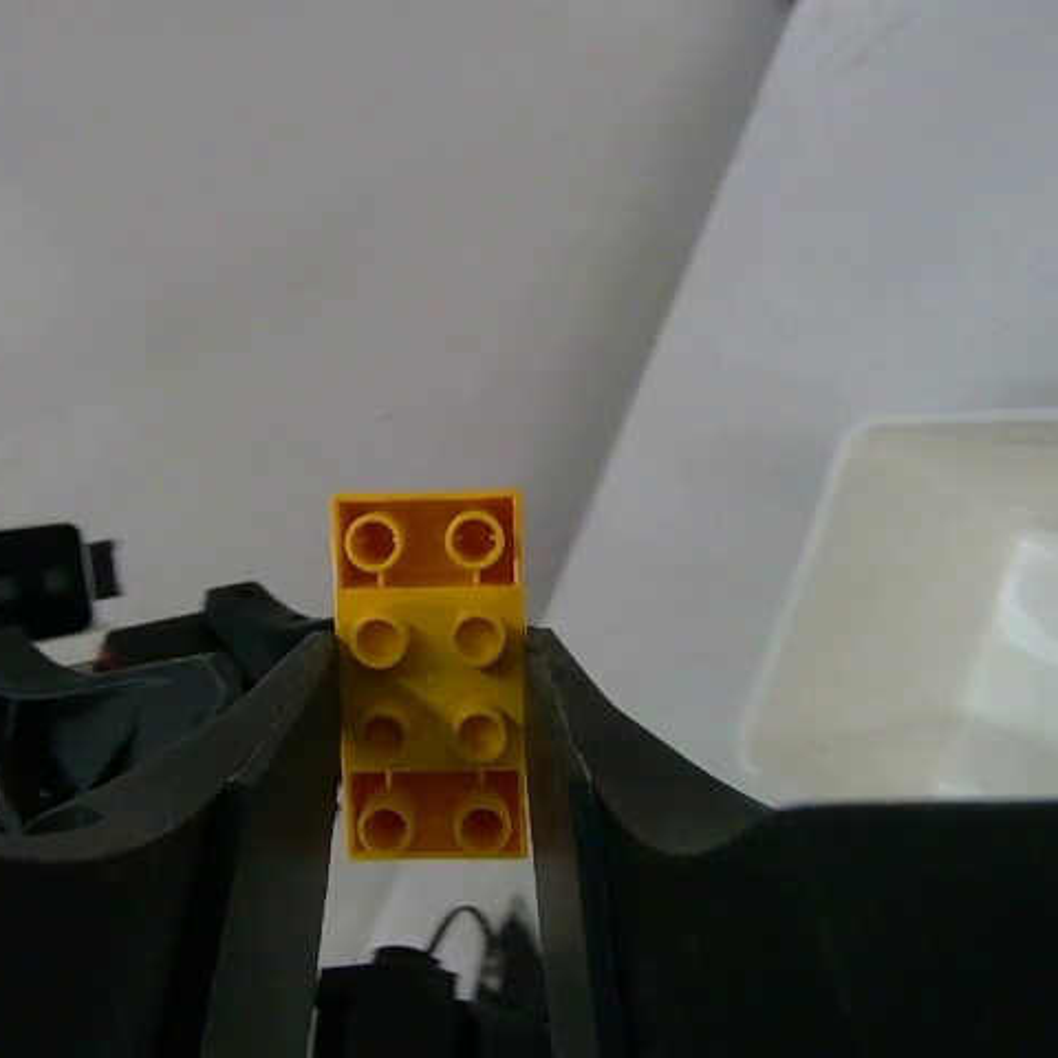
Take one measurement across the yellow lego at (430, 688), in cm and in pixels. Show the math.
True size ≈ 6.0 cm
Endpoints: (427, 495), (434, 857)
Apparent size = √((434 - 427)² + (857 - 495)²) = 362 px
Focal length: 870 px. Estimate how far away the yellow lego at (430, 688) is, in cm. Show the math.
Distance from the camera = focal length · true size / apparent size = 870 · 6.0 / 362 = 14.4 cm
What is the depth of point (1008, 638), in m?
0.341
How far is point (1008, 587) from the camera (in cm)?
34.8
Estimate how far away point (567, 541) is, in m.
0.786
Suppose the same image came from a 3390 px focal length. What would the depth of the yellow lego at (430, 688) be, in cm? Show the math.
Distance from the camera = focal length · true size / apparent size = 3390 · 6.0 / 362 = 56.2 cm
